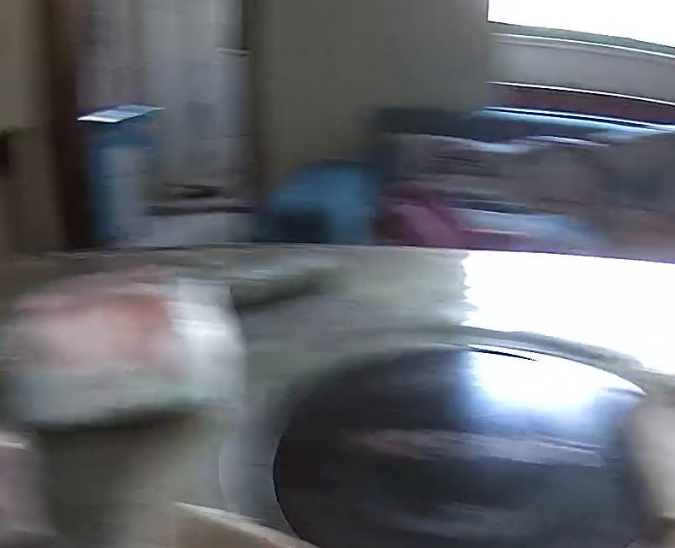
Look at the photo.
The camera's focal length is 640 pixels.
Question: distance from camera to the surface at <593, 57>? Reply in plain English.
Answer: From the lens, the surface at <593, 57> is about 242 centimetres away.

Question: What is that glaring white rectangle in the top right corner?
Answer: It looks like a window with bright daylight coming through.

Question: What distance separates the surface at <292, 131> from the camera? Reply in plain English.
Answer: Measured from the camera, the surface at <292, 131> is 207 centimetres away.

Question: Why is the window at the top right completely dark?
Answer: It isn't dark; the window is glowing bright white with light.

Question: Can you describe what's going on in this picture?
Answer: This is a motion-blurred view across a pale surface indoors, with a dark, shiny, rounded object on it and a blurry whitish and reddish item to the left. Behind it are blue and pink things piled below a bright window. Strong light from the window reflects off the surface.

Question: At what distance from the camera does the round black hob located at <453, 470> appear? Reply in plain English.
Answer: Relative to the camera, the round black hob located at <453, 470> sits at a depth of 29 centimetres.

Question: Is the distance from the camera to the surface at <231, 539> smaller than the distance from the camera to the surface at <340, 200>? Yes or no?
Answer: yes

